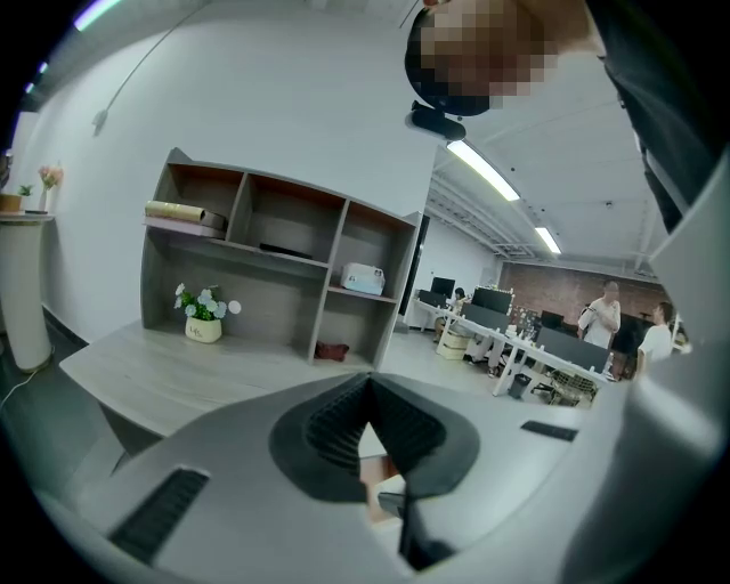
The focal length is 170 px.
Find the depth of pixel (x=501, y=199).
Answer:
220 centimeters.
Which one is more distant from the lens: pixel (x=468, y=339) or pixel (x=503, y=252)?
Answer:
Pixel (x=503, y=252).
Estimate the distance between the camera and pixel (x=234, y=254).
Answer:
48 centimeters.
Farther one, pixel (x=424, y=370) or pixel (x=513, y=191)?
Answer:
Pixel (x=424, y=370).
How far from pixel (x=341, y=170) is pixel (x=234, y=254)?
Answer:
47 centimeters.
What depth would a depth sensor at the camera report for pixel (x=341, y=170)?
Answer:
54 centimeters.
